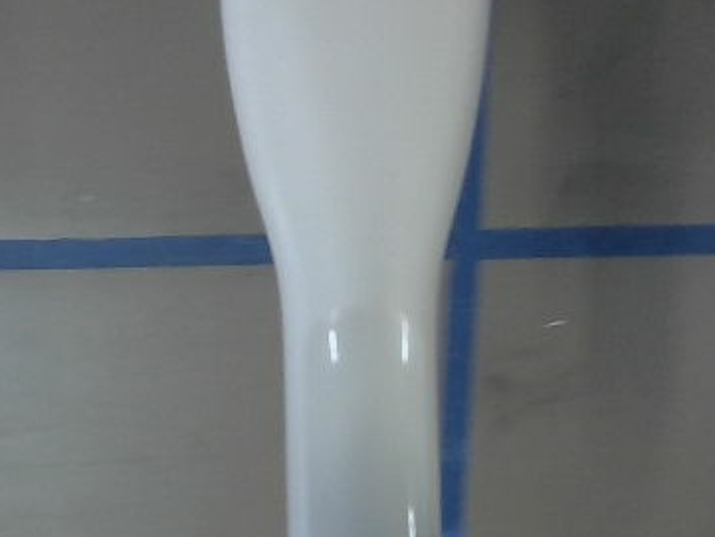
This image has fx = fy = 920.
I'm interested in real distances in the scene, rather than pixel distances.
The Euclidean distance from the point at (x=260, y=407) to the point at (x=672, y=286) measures fourteen centimetres.
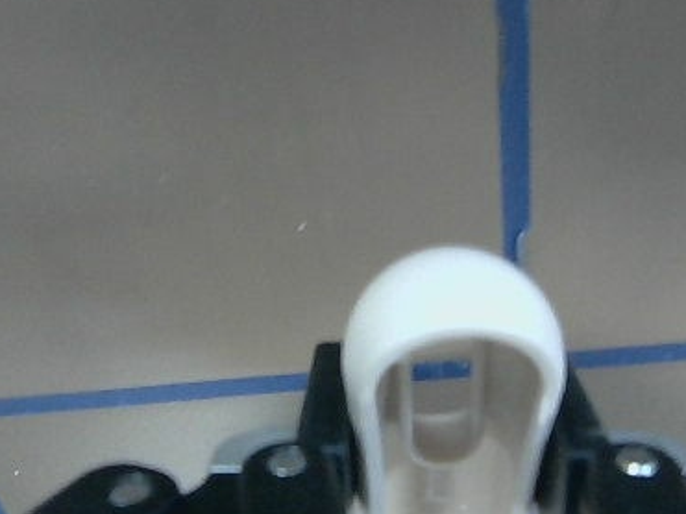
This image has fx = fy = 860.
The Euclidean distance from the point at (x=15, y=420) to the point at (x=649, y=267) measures twenty-five centimetres.
